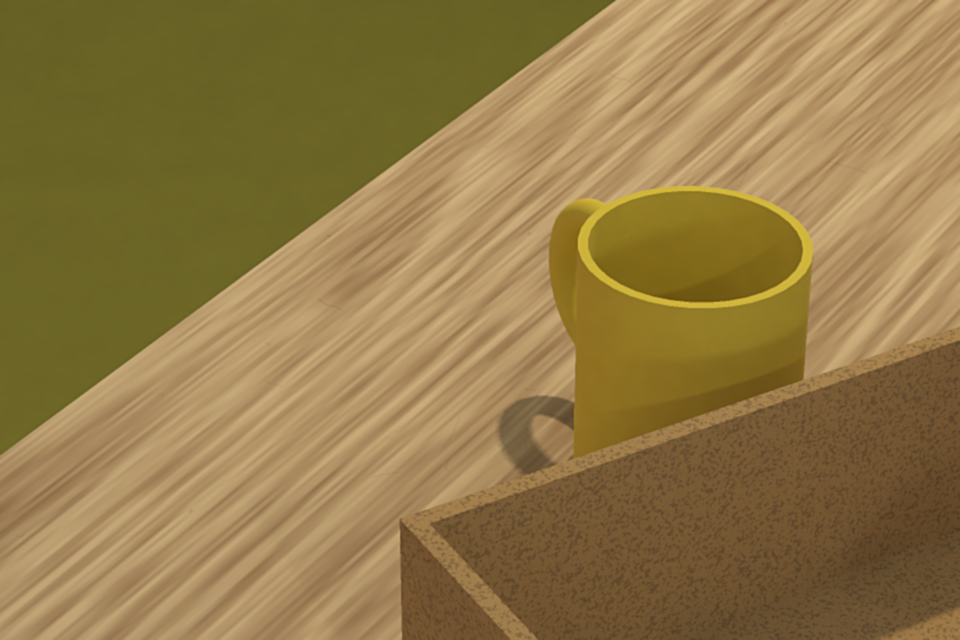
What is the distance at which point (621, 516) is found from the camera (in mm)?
776

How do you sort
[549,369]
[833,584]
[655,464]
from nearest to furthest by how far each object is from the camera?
[655,464] < [833,584] < [549,369]

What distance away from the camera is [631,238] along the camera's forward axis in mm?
872

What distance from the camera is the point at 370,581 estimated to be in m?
0.840

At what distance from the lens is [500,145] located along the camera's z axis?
1.064 m

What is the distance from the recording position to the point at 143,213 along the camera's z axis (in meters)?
2.283

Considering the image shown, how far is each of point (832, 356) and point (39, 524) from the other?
0.887 feet

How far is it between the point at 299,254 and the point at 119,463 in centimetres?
13.6

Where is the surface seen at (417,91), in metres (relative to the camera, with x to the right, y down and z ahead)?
(-0.055, -0.200, 2.459)

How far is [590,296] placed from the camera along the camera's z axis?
834mm

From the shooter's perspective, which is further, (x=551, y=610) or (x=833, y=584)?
(x=833, y=584)

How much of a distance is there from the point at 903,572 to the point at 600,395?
10.5 centimetres

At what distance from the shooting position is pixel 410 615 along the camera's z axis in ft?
2.471

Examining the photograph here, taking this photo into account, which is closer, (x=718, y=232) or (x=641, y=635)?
(x=641, y=635)

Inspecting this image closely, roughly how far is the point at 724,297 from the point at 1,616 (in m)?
0.245

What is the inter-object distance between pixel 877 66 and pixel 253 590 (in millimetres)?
403

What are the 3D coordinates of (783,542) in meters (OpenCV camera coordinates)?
(0.088, 0.065, 0.817)

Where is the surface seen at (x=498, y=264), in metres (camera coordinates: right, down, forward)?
(0.007, -0.020, 0.992)

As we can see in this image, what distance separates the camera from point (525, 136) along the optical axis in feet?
3.509

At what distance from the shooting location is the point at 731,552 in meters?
0.807

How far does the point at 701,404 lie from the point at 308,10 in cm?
180.2

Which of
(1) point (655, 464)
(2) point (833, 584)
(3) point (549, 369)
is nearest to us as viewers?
(1) point (655, 464)
